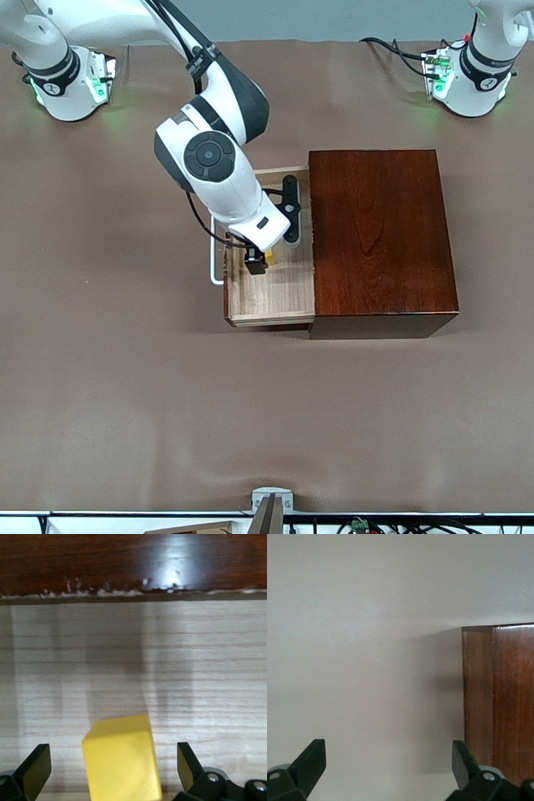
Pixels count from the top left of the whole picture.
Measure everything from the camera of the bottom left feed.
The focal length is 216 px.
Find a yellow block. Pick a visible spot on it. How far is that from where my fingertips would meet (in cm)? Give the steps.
Where the fingertips would meet: pixel (114, 746), depth: about 16.4 cm
Yellow block: pixel (122, 759), depth: about 14.3 cm
Forward = object depth - fingertip depth = 14.3 - 16.4 = -2.1 cm
Right of the fingertips: about 0.7 cm
Down from the fingertips: about 0.1 cm
Total distance = sqrt(forward^2 + right^2 + down^2) = sqrt((-2.1)^2 + 0.7^2 + 0.1^2) = 2.2 cm
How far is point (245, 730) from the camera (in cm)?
18.7
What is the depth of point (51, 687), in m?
0.196
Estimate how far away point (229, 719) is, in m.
0.188
